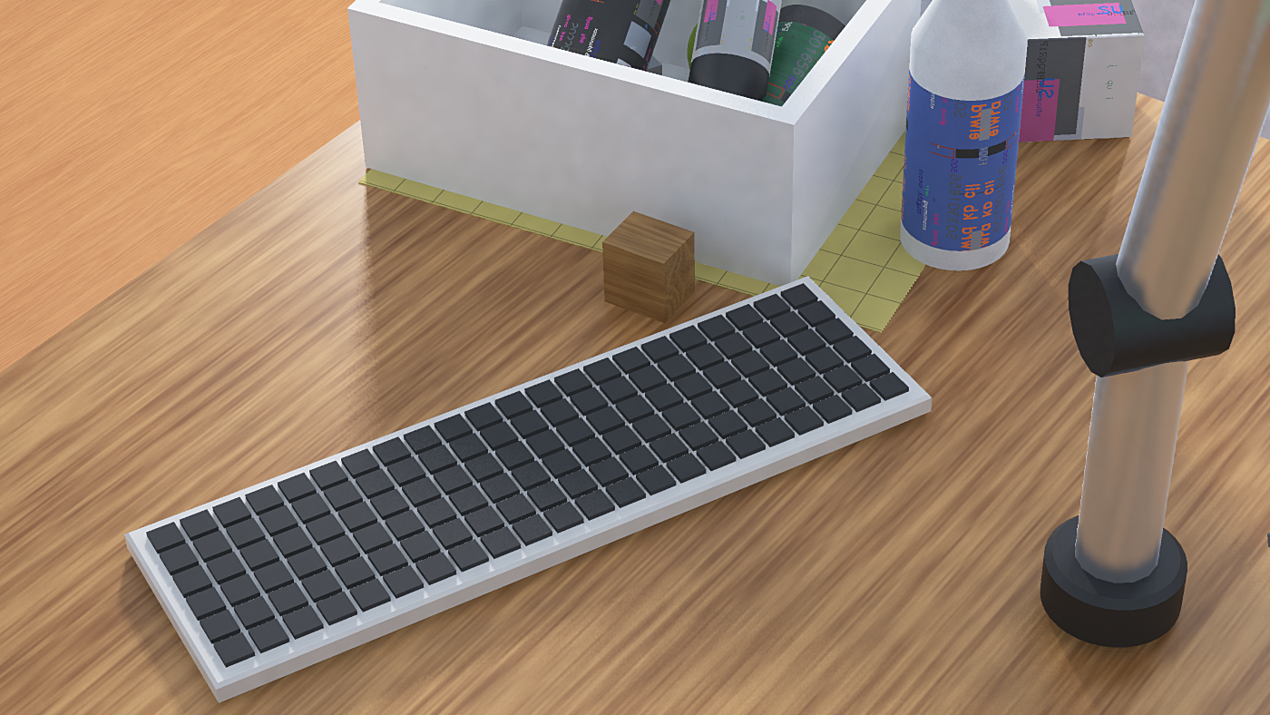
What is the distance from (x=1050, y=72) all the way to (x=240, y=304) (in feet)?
1.73

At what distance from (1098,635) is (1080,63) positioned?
1.492 feet

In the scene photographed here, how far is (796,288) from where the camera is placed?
1.49 m

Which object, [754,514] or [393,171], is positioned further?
[393,171]

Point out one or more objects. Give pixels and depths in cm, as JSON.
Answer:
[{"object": "block", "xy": [649, 267], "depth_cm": 147.4}, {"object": "bottle", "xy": [735, 46], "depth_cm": 149.9}]

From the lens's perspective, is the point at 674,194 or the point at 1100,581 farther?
the point at 674,194

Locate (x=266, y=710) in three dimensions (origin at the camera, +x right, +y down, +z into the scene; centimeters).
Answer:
(-18.6, 17.8, 126.6)

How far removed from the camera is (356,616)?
1.29 m

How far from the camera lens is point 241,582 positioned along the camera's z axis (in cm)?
131.1

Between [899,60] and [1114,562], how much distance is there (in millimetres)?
442

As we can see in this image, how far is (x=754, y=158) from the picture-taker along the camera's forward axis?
1.47 metres

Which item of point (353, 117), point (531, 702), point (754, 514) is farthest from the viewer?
point (353, 117)

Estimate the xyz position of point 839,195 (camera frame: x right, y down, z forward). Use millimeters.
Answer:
(126, -100, 1553)

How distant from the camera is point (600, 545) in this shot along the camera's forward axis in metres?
1.35

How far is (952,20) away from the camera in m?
1.43

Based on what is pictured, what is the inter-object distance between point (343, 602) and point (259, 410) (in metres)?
0.19

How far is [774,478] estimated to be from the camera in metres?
1.39

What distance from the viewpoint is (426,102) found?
1564 millimetres
